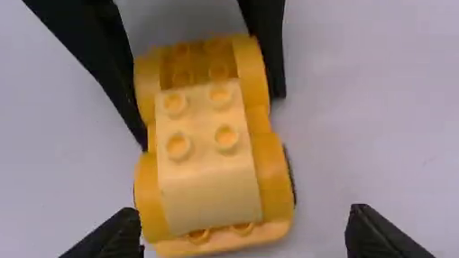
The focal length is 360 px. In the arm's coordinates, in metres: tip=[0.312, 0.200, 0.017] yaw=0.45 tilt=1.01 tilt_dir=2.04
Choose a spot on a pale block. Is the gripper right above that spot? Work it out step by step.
Pale block: pixel (208, 188)
Going straight down, the gripper lands at: (250, 250)
Gap right in the image: about -0.014 m
Gap up in the image: about 0.015 m
Image right, in the arm's axes = (cos(yaw), sin(yaw)) = (cos(0.45), sin(0.45)) = (0.900, 0.435)
Image up, in the arm's axes = (-sin(yaw), cos(yaw)) = (-0.435, 0.900)
Move = gap right * image right + gap up * image up = -0.014 * (0.900, 0.435) + 0.015 * (-0.435, 0.900) = (-0.019, 0.007) m
Target = tip + move = (0.312, 0.200) + (-0.019, 0.007) = (0.293, 0.207) m
Distance to move = sqrt((-0.019)^2 + 0.007^2) = 0.02025 m
Lined up (within 0.02 m)? 0.02025 >= 0.02, so no
